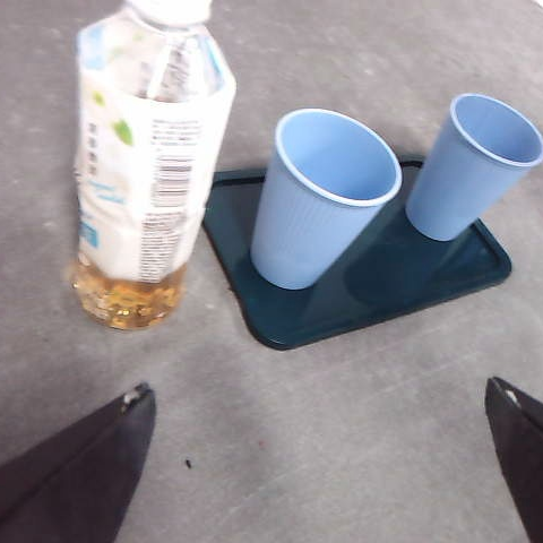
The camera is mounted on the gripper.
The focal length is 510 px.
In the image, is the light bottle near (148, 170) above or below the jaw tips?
Above.
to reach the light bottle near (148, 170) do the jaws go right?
No.
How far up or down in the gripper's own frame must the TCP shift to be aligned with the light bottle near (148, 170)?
Up 3.5 centimetres.
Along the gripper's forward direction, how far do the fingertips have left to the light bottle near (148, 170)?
About 11.7 centimetres.
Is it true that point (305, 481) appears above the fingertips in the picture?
No.
